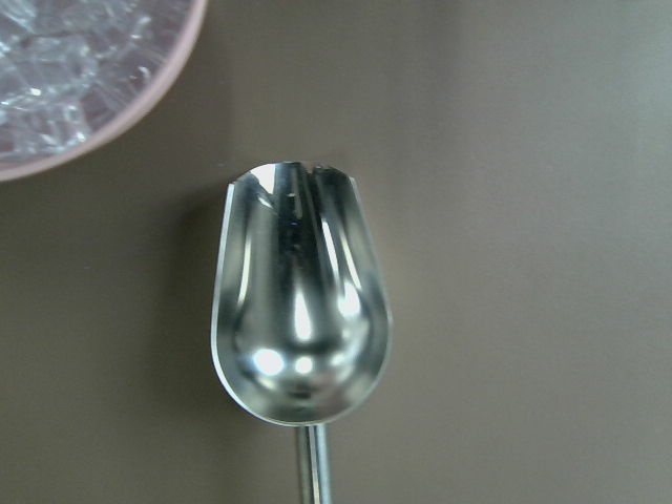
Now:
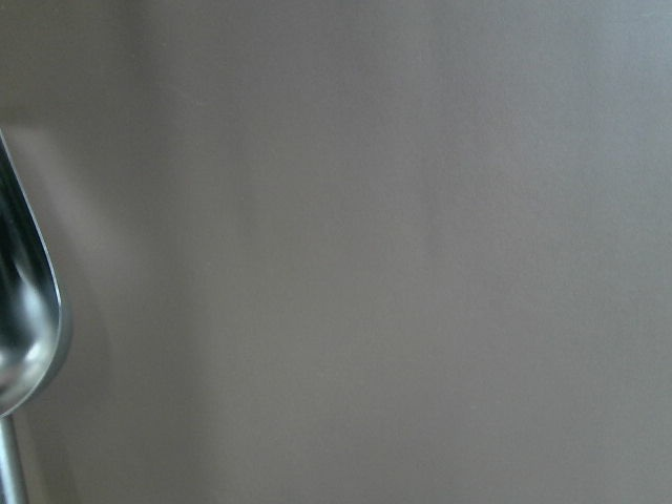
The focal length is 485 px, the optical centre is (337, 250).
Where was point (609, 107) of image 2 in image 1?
out of view
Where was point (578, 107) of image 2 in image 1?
out of view
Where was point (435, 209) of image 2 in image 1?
out of view
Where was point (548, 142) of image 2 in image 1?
out of view
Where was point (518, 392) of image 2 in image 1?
out of view
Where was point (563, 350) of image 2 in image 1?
out of view
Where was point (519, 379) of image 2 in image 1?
out of view
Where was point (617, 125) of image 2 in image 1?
out of view
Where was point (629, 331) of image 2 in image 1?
out of view
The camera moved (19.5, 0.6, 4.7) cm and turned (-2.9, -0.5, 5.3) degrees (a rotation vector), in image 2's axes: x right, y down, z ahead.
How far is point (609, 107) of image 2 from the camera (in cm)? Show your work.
In image 1: out of view, so can't triangulate
Depth by eye ≈ 26.2 cm
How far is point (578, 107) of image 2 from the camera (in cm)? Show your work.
In image 1: out of view, so can't triangulate
Depth by eye ≈ 26.1 cm
